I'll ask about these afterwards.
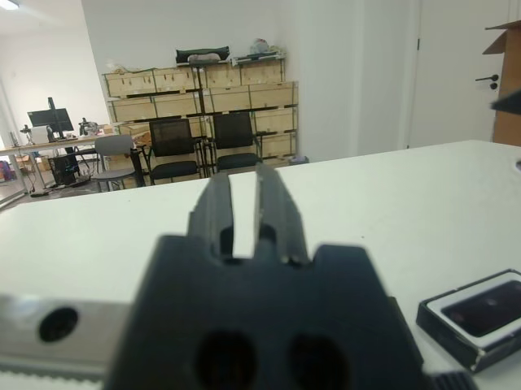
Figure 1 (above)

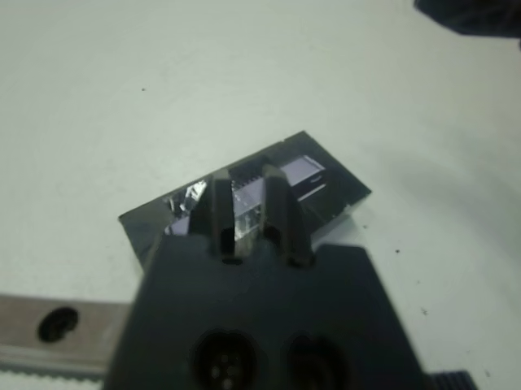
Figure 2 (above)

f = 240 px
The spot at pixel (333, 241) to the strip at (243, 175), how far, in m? 0.07 metres
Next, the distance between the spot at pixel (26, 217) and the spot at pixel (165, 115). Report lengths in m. 0.11 metres
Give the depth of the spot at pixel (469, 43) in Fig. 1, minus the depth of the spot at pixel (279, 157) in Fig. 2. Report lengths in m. 1.70 metres
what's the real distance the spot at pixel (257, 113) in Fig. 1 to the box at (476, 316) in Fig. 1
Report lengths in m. 3.06 metres
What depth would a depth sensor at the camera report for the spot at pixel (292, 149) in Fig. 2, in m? 0.16 metres
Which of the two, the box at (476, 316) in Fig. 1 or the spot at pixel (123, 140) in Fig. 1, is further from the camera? the spot at pixel (123, 140) in Fig. 1
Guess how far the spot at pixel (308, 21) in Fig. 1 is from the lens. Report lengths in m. 2.41 metres
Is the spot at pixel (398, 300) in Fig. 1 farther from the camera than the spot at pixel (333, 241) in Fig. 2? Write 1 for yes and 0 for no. 1
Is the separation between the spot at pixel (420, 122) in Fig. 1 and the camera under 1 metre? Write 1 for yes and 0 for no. 0
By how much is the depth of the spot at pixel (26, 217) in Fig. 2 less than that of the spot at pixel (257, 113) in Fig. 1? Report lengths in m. 2.87 metres
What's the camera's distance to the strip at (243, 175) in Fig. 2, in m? 0.14 metres
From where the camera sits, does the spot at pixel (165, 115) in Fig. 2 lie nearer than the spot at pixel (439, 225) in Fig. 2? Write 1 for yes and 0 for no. 0
